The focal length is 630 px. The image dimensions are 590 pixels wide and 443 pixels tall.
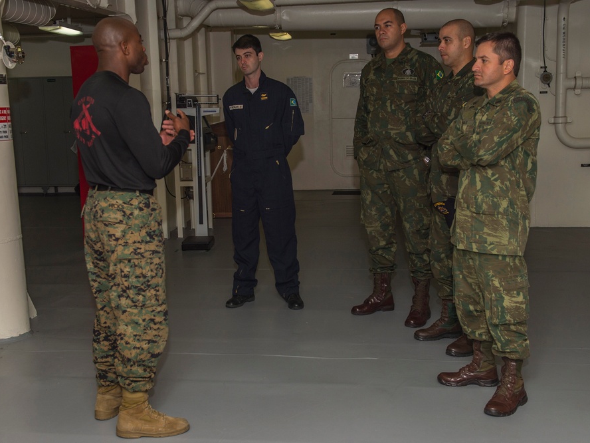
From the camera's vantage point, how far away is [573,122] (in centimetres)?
664

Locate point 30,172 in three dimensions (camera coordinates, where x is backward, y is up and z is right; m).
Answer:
(-10.04, 0.77, -4.20)

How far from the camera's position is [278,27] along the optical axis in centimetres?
693

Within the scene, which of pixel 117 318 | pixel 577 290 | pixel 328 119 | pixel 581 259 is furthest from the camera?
pixel 328 119

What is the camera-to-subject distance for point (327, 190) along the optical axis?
964 centimetres

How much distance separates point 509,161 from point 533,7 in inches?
179

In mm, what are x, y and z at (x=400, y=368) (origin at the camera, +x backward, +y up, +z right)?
(-3266, -766, 551)

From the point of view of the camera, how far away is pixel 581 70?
6569 millimetres

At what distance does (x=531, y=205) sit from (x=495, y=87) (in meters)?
4.52

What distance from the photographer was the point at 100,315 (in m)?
2.69

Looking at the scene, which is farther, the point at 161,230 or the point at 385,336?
the point at 385,336

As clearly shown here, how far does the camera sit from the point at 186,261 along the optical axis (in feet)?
18.8

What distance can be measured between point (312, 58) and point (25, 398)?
24.1ft

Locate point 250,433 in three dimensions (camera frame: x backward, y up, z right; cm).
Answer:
(-265, -89, -19)

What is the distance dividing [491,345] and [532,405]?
0.32m

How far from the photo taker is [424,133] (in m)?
3.75

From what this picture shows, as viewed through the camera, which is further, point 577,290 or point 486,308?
point 577,290

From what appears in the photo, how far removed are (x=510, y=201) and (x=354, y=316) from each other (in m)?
1.68

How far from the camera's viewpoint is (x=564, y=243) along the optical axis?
606cm

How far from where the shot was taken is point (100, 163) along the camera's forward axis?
2478 millimetres

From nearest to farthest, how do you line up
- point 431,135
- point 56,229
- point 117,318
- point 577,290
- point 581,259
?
point 117,318 < point 431,135 < point 577,290 < point 581,259 < point 56,229

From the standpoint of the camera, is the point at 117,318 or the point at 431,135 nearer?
the point at 117,318

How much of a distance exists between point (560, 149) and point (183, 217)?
4.08 metres
